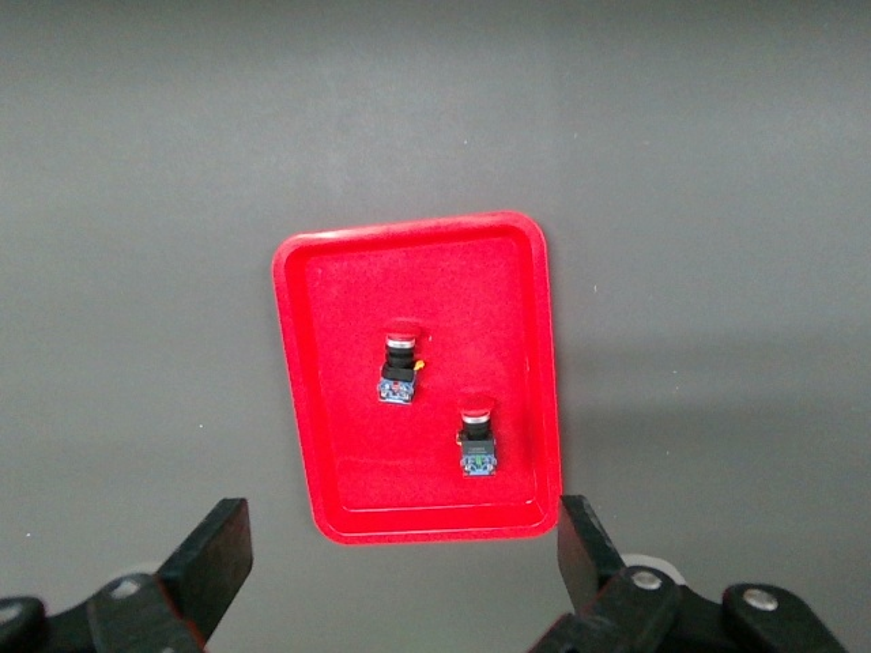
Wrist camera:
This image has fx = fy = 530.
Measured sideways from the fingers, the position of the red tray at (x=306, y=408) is 0.13 m to the left.
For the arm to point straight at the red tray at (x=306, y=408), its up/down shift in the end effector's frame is 0.05 m down.
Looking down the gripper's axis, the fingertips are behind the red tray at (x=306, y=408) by 0.38 m.
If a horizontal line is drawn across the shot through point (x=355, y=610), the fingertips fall above it.
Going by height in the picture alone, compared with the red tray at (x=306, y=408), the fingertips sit lower.
